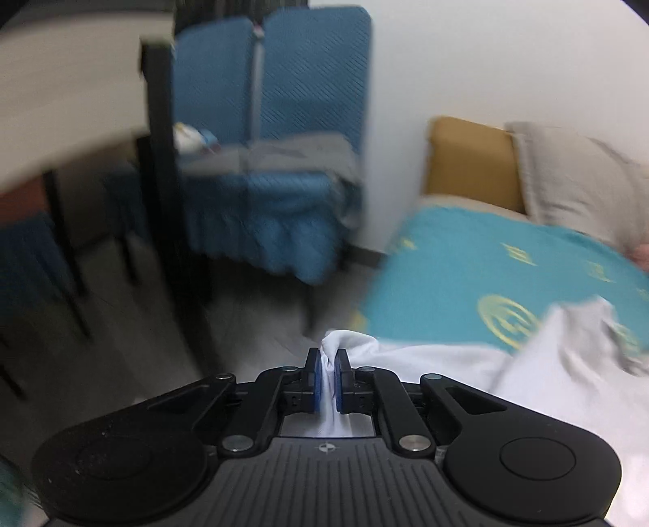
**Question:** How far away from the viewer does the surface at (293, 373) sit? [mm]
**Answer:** 102 mm

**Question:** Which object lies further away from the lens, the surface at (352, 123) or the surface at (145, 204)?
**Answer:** the surface at (352, 123)

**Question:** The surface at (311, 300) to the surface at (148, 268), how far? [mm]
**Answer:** 706 mm

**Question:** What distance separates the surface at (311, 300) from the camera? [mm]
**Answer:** 741 mm

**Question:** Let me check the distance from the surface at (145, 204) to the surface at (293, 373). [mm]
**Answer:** 366 mm

